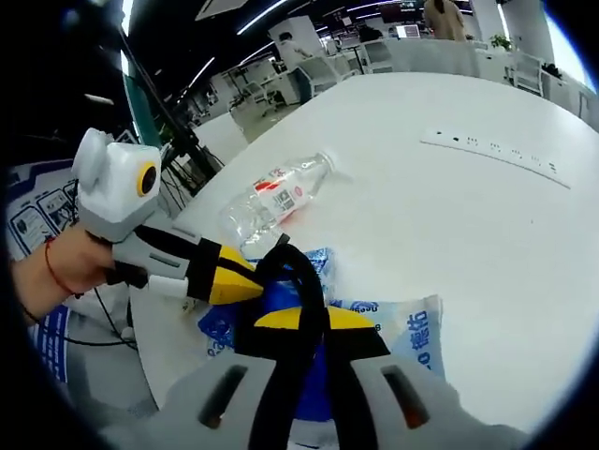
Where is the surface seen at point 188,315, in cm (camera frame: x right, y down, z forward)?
(-16.5, 13.1, 20.8)

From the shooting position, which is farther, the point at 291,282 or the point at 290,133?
the point at 290,133

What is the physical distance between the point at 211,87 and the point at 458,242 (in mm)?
5724

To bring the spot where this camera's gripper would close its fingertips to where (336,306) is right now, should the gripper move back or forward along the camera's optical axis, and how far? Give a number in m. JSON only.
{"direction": "forward", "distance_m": 0.024}

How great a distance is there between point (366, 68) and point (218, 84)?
4.014 m

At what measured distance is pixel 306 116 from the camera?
51.7 centimetres

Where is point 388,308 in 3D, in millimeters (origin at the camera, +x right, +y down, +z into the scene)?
(60, 68, 130)

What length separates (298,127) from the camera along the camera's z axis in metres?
0.476

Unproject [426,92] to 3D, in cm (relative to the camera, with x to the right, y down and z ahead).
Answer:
(31.8, -34.6, 38.7)

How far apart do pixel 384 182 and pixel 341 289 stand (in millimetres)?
142

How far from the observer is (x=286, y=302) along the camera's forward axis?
161 millimetres

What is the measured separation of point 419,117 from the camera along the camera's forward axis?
0.306 meters

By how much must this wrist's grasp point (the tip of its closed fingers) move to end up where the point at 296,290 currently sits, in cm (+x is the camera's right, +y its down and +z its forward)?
(-2.2, 0.3, 2.8)

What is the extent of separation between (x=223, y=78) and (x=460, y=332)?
579.9 cm

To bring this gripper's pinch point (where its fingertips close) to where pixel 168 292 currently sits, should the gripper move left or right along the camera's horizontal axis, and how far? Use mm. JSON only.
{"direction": "left", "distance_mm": 114}

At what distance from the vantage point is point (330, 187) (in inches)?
10.39

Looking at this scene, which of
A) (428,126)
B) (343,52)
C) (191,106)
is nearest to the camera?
(428,126)

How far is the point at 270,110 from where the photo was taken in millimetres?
4008

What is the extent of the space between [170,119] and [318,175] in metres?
0.491

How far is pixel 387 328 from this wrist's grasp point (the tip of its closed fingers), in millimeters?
52

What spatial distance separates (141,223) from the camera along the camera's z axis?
0.398 feet

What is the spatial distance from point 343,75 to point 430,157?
2.183 meters

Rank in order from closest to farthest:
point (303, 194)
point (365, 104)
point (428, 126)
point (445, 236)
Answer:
point (445, 236), point (303, 194), point (428, 126), point (365, 104)

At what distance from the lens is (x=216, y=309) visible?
169mm

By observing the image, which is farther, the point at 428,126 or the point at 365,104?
the point at 365,104

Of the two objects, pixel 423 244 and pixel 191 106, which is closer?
pixel 423 244

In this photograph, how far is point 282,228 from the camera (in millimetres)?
247
